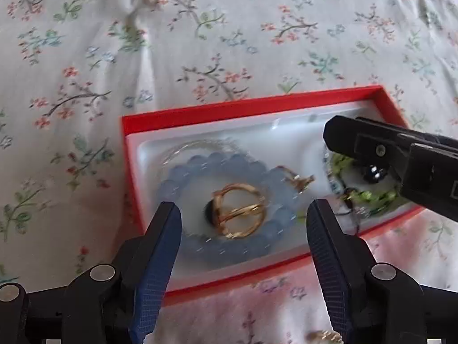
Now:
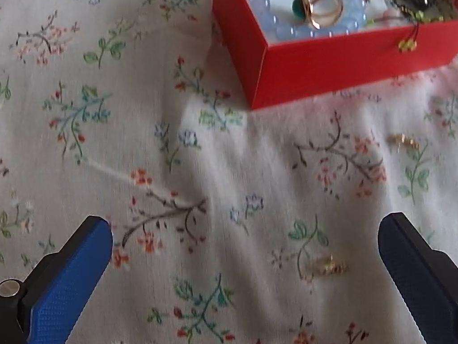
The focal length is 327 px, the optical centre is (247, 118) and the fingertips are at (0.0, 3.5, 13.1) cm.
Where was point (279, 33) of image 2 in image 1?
[183, 252]
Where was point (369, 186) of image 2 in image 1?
out of view
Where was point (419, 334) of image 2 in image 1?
out of view
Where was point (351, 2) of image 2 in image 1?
[280, 194]
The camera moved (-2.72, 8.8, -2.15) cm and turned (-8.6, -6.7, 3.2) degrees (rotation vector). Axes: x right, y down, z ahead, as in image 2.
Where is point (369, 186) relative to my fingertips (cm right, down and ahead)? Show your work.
In image 1: out of view, so can't triangulate
Depth by eye ≈ 17.5 cm
Right of the camera ≈ 7.0 cm
Down from the camera ≈ 3.9 cm
From the fingertips = (right, down, depth) − fingertips = (7.0, 3.9, 17.5) − (0.0, 3.5, 13.1) = (7.0, 0.4, 4.4) cm
Between the fingers? no
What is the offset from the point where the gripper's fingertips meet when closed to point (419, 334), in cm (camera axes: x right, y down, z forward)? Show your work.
In image 1: out of view, so can't triangulate
Depth by eye ≈ 13.1 cm
Right of the camera ≈ 9.4 cm
Down from the camera ≈ 11.8 cm
From the fingertips = (right, down, depth) − fingertips = (9.4, 11.8, 13.1) − (0.0, 3.5, 13.1) = (9.4, 8.3, 0.0) cm
Between the fingers? no
